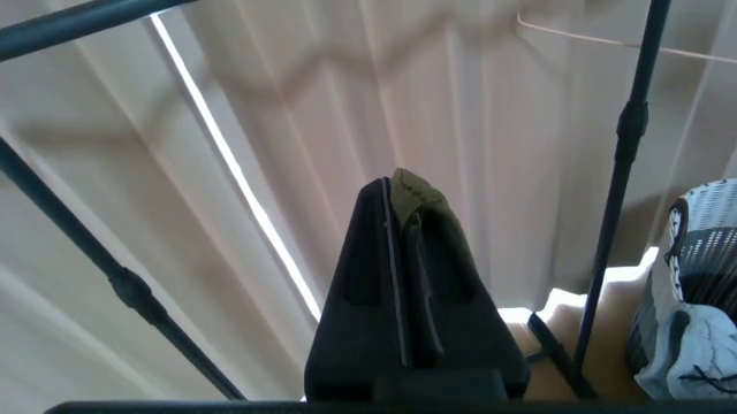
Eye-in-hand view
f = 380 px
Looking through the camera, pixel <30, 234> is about 61 centimeters away.
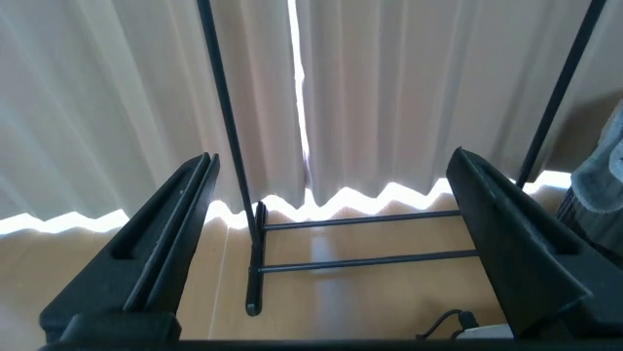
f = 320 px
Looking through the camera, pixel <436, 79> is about 87 centimeters away.
